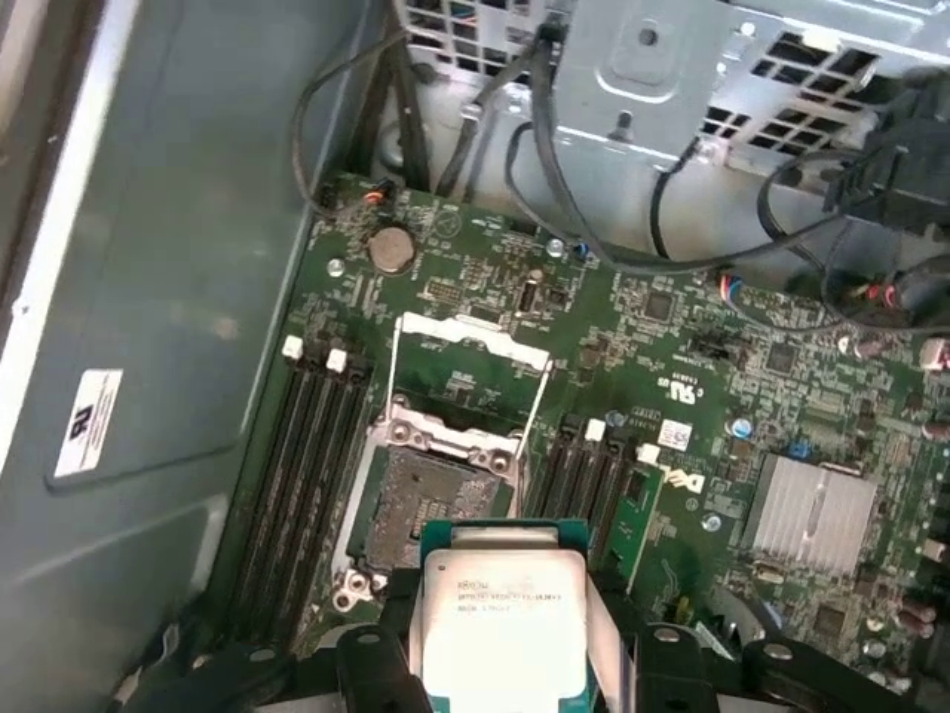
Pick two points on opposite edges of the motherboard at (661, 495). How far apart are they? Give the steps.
Real size: about 30.5 cm
Edge pixels: (262, 397), (927, 561)
Apparent size = sqrt((927 - 262)^2 + (561 - 397)^2) = 685 px
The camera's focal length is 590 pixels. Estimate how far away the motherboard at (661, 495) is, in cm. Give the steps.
Distance from the camera = focal length * real size / apparent size = 590 * 30.5 / 685 = 26.3 cm
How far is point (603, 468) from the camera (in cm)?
25.8
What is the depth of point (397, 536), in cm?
26.5
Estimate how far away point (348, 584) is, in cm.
26.2
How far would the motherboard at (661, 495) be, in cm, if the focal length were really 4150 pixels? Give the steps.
Distance from the camera = focal length * real size / apparent size = 4150 * 30.5 / 685 = 184.8 cm
